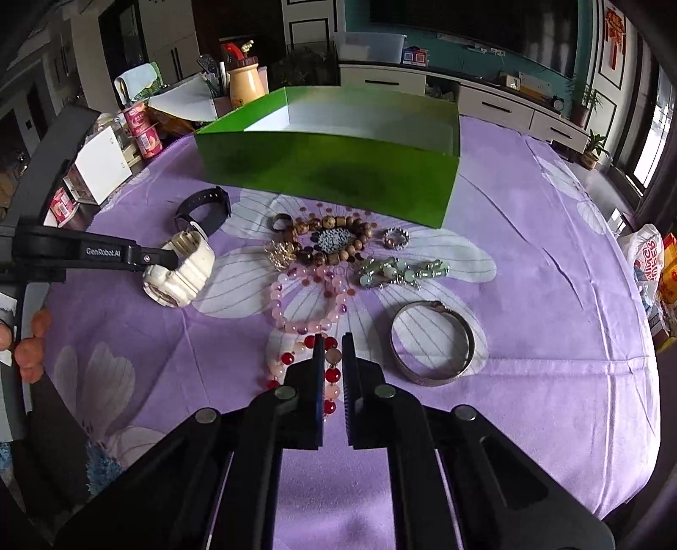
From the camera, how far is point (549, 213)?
0.241 meters

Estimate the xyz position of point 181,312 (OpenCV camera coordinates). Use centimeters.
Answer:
(-12.1, 2.9, 18.0)

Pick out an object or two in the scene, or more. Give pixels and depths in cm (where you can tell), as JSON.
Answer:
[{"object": "silver bangle", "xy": [431, 347]}, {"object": "red-and-pink bead bracelet", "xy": [292, 360]}, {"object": "open green box", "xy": [330, 169], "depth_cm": 21.6}, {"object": "pink bead bracelet", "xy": [309, 296]}, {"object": "cream watch", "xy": [180, 273], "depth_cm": 15.7}, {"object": "wooden bead bracelet", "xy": [334, 237]}]

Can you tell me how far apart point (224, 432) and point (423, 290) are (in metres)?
0.160

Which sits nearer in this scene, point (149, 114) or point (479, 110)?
point (149, 114)

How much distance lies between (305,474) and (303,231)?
0.182 meters

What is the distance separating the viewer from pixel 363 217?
23.4 centimetres

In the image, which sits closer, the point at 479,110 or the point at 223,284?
the point at 223,284

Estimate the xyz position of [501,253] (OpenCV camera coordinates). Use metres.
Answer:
(0.151, -0.020, 0.202)

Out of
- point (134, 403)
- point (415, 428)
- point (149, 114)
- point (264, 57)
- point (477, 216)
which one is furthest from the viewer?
point (264, 57)

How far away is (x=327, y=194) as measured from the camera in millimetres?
239

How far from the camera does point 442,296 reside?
179 millimetres

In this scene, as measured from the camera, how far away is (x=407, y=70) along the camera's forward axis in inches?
50.91

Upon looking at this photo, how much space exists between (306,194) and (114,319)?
0.742ft

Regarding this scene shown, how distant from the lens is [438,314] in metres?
0.171

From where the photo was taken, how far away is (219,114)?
16.85 inches

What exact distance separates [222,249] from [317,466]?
0.188 meters

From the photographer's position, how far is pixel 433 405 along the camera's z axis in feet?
0.437
